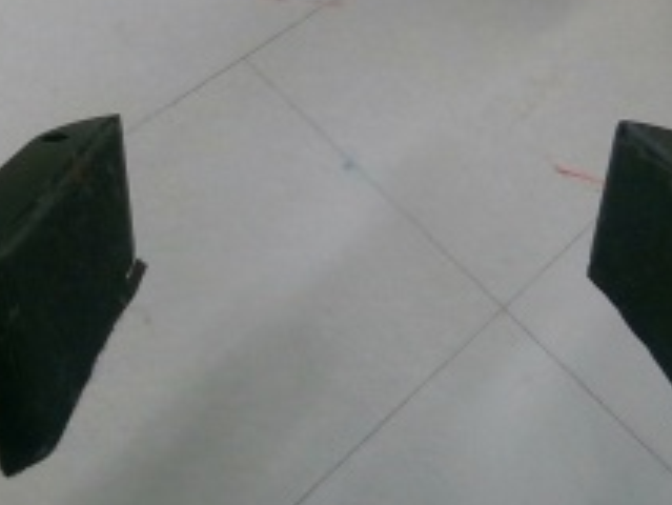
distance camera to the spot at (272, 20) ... 185 millimetres
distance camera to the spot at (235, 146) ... 168 millimetres
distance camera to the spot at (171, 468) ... 136 millimetres
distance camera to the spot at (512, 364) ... 149 millimetres
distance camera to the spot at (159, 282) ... 152 millimetres
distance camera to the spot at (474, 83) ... 181 millimetres
